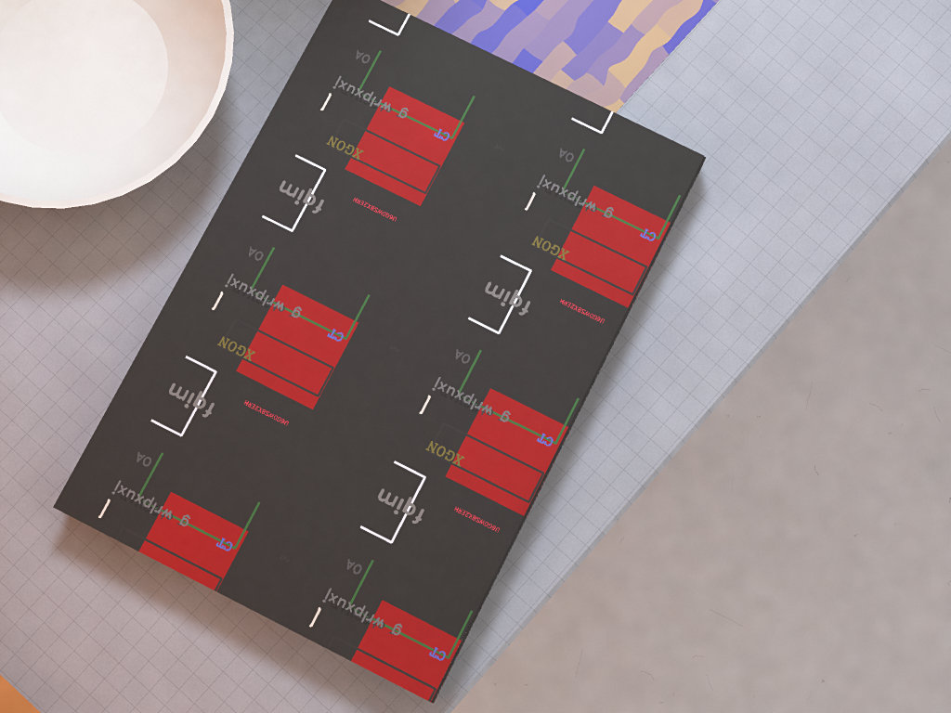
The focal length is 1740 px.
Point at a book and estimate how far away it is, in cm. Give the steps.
Position in the image: (383, 341)
Edges: (243, 605), (513, 64)
Span in the image = √((513 − 243)² + (605 − 64)²) = 605 px
Real span ≈ 24.8 cm
Depth = focal length × real span / span in the image = 1740 × 24.8 / 605 = 71.3 cm
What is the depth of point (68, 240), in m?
0.73
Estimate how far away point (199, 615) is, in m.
0.70
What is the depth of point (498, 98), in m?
0.72
